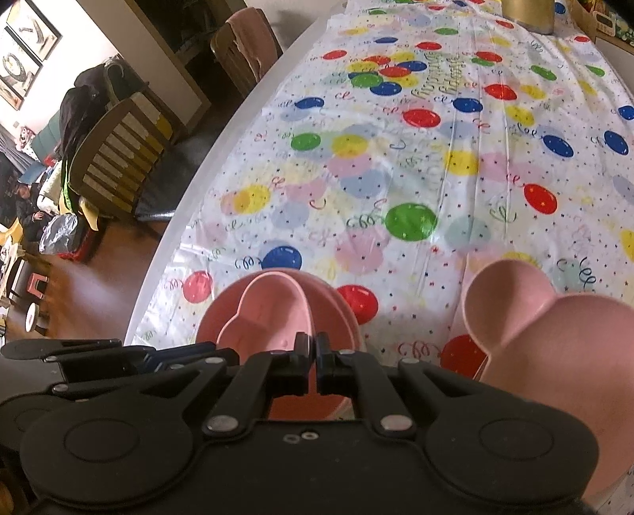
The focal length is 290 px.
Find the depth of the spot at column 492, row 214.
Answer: 0.251 m
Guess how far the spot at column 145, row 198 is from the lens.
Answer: 1.038 m
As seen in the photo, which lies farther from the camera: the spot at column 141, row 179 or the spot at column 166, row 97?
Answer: The spot at column 166, row 97
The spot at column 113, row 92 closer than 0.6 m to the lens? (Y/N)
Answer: N
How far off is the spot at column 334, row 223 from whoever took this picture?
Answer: 0.309 m
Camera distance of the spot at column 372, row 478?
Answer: 0.041 m
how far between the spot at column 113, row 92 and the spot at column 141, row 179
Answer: 0.880 m
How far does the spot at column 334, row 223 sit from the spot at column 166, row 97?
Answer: 2.075 m
